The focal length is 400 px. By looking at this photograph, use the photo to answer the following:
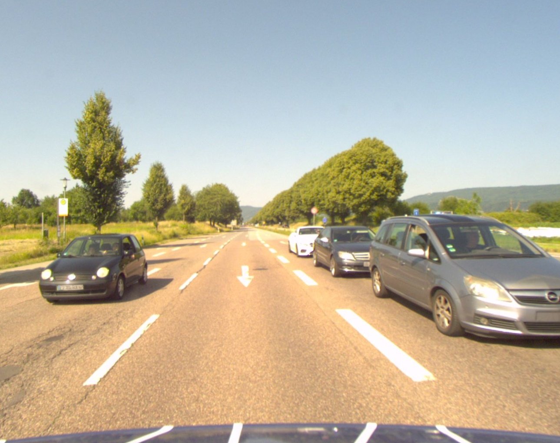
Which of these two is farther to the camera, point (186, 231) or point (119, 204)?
point (186, 231)

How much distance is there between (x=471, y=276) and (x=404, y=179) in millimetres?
68421

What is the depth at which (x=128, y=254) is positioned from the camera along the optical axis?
10.4m

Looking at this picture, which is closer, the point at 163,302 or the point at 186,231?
the point at 163,302

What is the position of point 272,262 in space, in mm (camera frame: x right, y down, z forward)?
(-349, 1739, 16790)

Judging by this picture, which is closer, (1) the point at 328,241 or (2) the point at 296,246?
(1) the point at 328,241

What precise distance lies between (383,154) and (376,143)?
3.48m

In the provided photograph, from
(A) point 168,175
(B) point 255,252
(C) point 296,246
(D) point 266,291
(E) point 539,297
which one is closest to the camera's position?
(E) point 539,297

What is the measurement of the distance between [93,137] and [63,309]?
22.4 meters

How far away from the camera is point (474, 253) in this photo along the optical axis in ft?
22.9

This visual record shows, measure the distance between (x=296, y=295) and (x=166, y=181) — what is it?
139 ft

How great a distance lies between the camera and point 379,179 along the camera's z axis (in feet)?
218

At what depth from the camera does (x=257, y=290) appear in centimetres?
984

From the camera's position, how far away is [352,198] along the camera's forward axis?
222 ft

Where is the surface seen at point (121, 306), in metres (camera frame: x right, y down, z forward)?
(-3.41, 1.83, 8.19)

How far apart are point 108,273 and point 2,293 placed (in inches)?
180

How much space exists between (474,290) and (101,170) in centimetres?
2649

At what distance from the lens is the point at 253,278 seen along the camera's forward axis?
39.7ft

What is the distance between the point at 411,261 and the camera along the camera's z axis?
6.17 meters

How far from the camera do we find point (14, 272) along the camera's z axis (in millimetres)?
15184

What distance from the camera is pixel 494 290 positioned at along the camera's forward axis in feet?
16.7

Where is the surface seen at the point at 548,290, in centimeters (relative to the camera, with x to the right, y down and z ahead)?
(311, 80, 496)

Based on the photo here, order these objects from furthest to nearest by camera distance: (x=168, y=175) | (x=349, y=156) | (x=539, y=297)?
(x=349, y=156)
(x=168, y=175)
(x=539, y=297)
